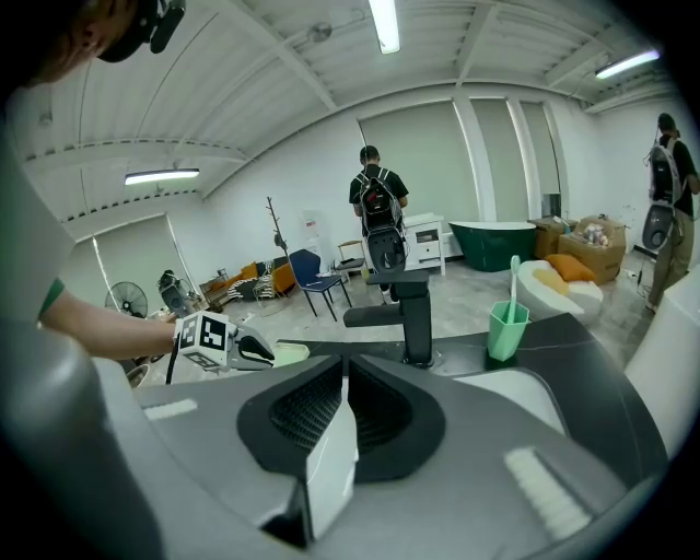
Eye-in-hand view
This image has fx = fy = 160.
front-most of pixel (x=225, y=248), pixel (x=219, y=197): Pixel (x=219, y=197)
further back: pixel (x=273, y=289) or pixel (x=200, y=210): Pixel (x=200, y=210)
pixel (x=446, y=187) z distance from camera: 2.10 metres
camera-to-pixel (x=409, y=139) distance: 1.97 metres
